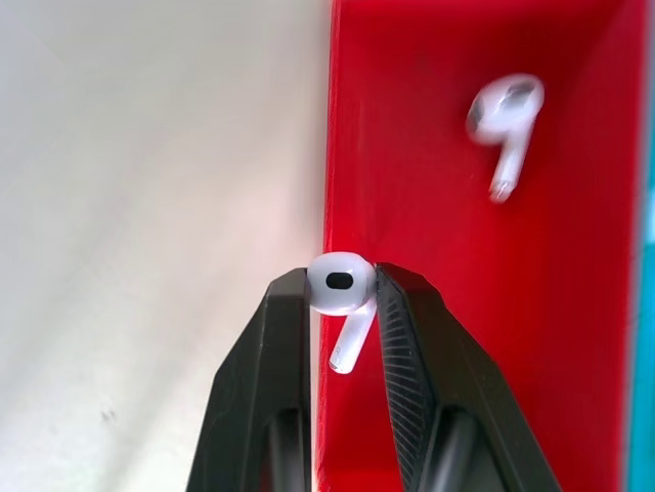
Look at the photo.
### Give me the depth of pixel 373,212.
About 17.1 centimetres.

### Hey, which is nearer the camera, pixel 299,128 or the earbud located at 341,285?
The earbud located at 341,285 is nearer.

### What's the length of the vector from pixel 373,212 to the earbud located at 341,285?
About 7.6 centimetres apart.

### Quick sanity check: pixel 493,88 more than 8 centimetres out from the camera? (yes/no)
Yes

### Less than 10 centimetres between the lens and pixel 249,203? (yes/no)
No

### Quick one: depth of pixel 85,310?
Roughly 17.1 centimetres from the viewpoint.

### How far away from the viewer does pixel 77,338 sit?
Depth: 17.1 centimetres.

